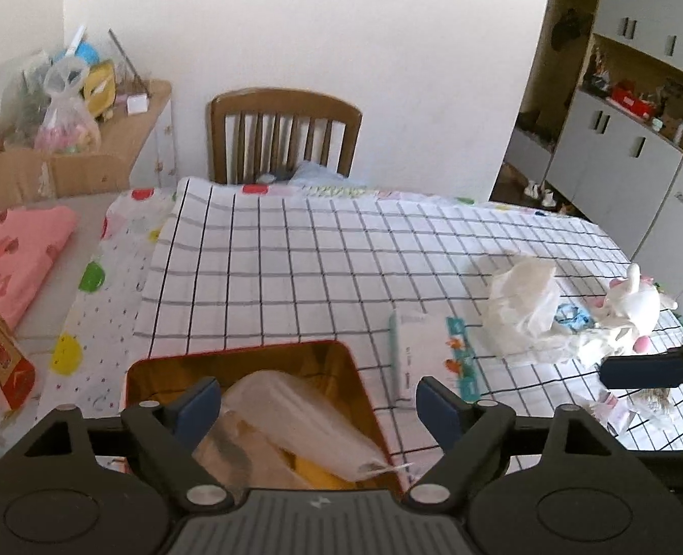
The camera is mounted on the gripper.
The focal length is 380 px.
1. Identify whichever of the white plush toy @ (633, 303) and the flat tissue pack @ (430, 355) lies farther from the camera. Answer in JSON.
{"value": "white plush toy"}
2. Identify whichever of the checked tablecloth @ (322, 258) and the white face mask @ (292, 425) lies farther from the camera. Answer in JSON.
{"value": "checked tablecloth"}
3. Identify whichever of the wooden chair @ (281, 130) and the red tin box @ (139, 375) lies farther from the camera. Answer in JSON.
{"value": "wooden chair"}
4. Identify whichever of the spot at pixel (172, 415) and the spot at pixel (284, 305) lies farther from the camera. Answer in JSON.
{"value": "spot at pixel (284, 305)"}
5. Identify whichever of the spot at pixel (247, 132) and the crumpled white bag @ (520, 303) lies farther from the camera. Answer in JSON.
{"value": "spot at pixel (247, 132)"}
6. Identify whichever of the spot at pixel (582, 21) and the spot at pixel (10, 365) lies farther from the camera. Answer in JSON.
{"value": "spot at pixel (582, 21)"}
